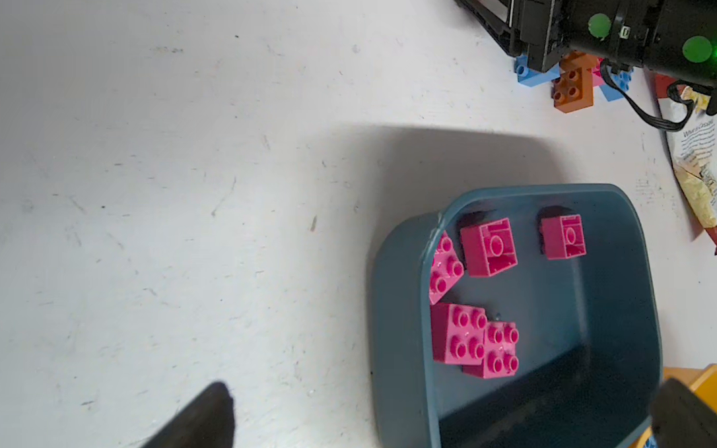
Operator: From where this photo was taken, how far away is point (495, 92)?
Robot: 34.7 centimeters.
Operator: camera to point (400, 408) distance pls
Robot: 23.6 centimeters.
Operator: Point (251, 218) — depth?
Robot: 23.9 centimeters.
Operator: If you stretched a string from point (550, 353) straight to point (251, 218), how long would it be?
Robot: 25.9 centimeters.
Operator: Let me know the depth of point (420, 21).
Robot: 30.7 centimeters.
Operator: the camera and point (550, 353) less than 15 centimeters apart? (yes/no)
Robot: No.
